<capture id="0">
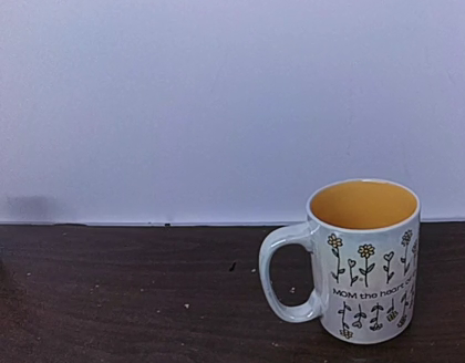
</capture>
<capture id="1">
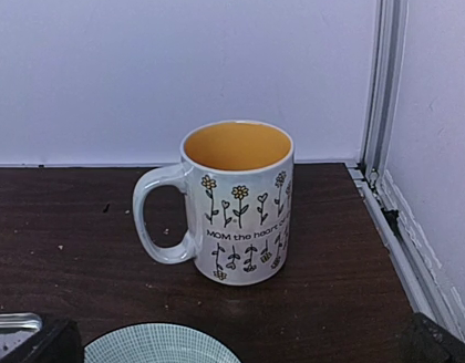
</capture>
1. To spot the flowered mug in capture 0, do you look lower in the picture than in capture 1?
yes
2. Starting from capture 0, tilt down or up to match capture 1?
down
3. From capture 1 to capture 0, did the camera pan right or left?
left
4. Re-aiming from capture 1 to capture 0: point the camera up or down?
up
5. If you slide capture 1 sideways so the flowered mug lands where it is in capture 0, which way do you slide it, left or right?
right
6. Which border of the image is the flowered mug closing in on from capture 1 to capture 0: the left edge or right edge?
right edge
